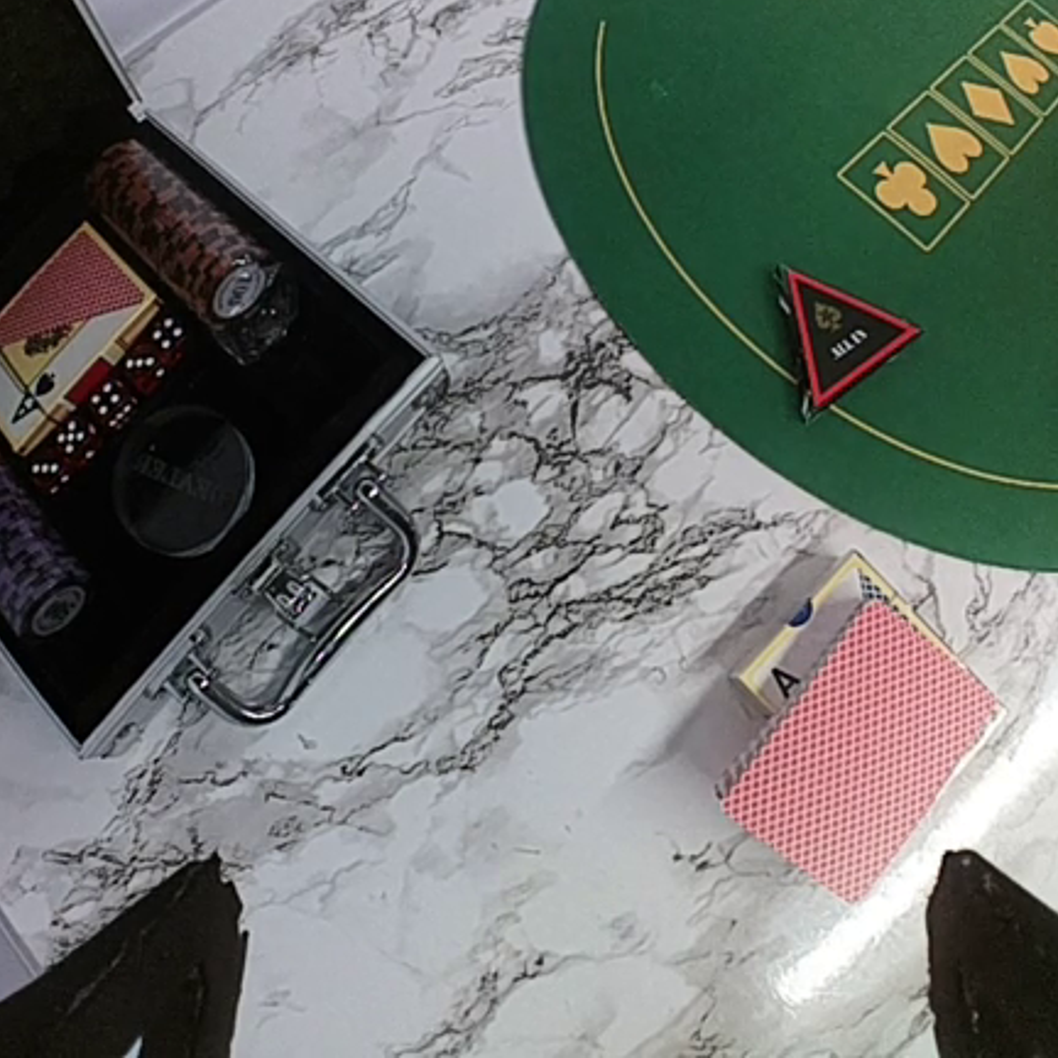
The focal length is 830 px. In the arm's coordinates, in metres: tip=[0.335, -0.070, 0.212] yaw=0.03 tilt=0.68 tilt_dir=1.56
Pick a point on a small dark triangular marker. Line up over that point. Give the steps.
Small dark triangular marker: at (848, 336)
Where the gripper would land: (569, 772)
Gap right in the image ≈ 0.118 m
Gap up in the image ≈ 0.168 m
Image right, in the arm's axes = (cos(yaw), sin(yaw)) = (cos(0.03), sin(0.03)) = (1.000, 0.030)
Image up, in the arm's axes = (-sin(yaw), cos(yaw)) = (-0.030, 1.000)
Move = gap right × image right + gap up × image up = 0.118 × (1.000, 0.030) + 0.168 × (-0.030, 1.000) = (0.113, 0.172) m
Target = tip + move = (0.335, -0.070) + (0.113, 0.172) = (0.448, 0.102) m
Length of the move = √(0.113² + 0.172²) = 0.206 m
Lined up already (within 0.02 m)? 0.206 ≥ 0.02, so no
